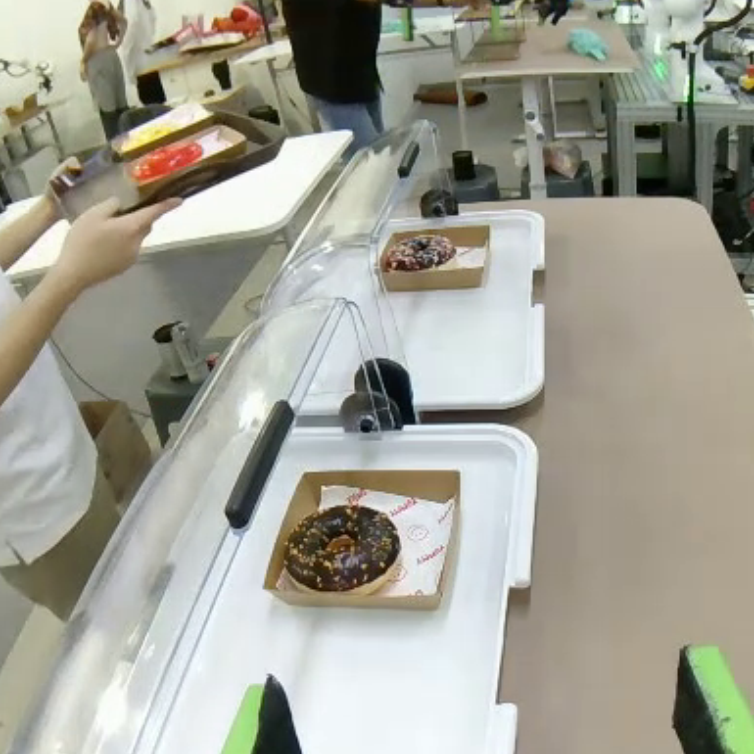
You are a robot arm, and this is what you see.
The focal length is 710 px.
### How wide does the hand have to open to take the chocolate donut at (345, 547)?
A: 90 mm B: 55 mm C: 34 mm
A: 90 mm

